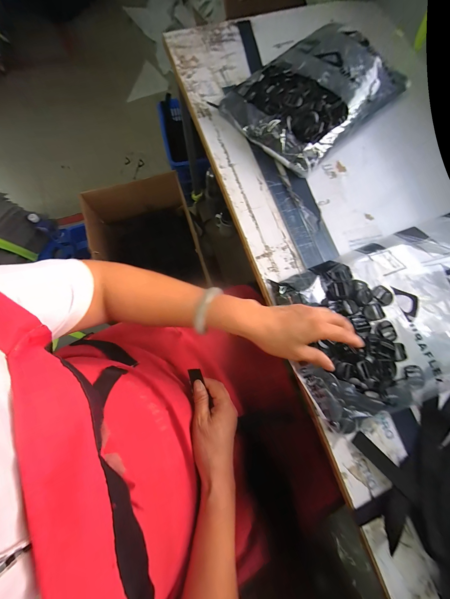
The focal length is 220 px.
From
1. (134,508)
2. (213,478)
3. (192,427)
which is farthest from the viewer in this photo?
(192,427)

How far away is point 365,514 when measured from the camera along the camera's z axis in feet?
1.070

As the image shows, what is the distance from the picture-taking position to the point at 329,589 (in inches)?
22.95

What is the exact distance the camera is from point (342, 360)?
0.374 m

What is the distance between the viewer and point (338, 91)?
47.5cm

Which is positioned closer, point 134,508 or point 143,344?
point 134,508

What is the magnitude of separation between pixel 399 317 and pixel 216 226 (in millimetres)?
832

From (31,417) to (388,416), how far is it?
474 millimetres

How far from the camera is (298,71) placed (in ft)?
1.591

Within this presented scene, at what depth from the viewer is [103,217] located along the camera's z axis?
0.894 meters

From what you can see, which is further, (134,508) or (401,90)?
(401,90)

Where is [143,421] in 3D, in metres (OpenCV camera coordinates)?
(-0.100, 0.150, 0.271)

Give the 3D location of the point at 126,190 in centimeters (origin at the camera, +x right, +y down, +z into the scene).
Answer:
(-34.1, -37.9, 76.5)

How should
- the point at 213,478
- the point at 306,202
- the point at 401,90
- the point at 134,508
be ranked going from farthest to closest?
the point at 401,90, the point at 306,202, the point at 213,478, the point at 134,508

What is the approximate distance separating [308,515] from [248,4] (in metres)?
1.488

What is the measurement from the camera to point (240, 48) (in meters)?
0.576

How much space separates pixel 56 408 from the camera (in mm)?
185

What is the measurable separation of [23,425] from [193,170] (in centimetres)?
112.3

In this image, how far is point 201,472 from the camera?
10.78 inches

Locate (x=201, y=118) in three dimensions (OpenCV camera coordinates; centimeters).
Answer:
(-5.6, -42.3, 51.4)

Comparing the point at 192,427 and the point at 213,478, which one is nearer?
the point at 213,478

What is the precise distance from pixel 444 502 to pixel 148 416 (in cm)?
44.9

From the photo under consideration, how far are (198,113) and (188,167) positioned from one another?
0.544 meters
